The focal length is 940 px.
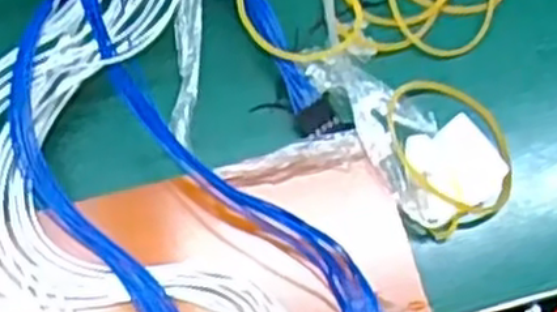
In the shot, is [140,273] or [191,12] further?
[191,12]

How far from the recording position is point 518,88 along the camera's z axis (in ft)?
1.11

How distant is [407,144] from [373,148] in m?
0.01

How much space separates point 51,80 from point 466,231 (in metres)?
0.15

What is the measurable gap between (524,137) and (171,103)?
12.5 centimetres

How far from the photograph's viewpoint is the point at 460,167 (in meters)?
0.32

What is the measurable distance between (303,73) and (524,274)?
104mm

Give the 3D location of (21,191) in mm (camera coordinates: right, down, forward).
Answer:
(-86, 12, 312)

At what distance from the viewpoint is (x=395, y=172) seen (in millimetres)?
316

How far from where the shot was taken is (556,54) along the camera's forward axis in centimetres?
34.3

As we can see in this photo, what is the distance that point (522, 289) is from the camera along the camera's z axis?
12.88 inches

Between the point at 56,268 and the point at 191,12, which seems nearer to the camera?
the point at 56,268

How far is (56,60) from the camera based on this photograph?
1.046 feet

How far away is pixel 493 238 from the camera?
1.074ft

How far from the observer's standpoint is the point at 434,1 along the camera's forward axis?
348 millimetres

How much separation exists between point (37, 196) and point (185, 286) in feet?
0.19

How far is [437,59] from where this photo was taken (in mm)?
341

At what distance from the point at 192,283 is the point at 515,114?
12.9 centimetres

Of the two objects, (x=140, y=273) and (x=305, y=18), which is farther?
(x=305, y=18)

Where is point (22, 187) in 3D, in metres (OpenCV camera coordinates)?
(-0.086, 0.011, 0.312)

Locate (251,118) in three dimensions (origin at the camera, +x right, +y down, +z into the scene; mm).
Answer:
(-10, -13, 333)
